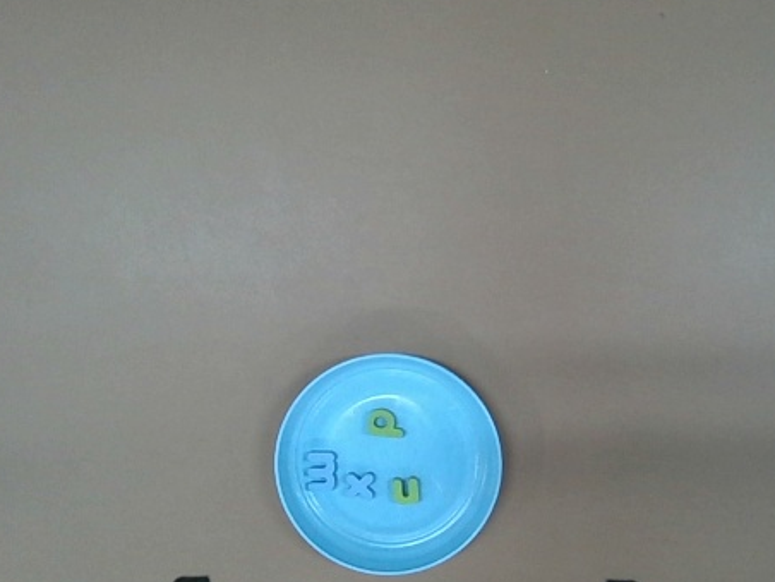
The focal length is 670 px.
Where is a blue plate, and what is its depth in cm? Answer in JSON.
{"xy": [388, 445], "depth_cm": 60.3}
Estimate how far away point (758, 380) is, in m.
0.610
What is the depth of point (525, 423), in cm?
60.9
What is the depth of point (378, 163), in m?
0.583
